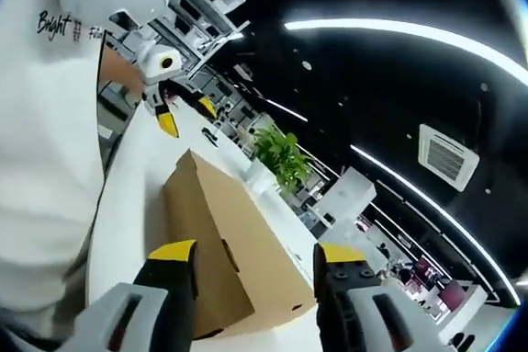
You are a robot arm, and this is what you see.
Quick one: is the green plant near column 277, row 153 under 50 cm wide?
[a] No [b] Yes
b

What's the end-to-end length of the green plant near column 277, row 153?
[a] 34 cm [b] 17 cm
a

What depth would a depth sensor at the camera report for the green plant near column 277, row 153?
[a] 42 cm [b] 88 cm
b

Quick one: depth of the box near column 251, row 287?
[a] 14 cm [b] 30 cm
a

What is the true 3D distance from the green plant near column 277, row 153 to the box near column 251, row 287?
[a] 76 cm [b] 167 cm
a

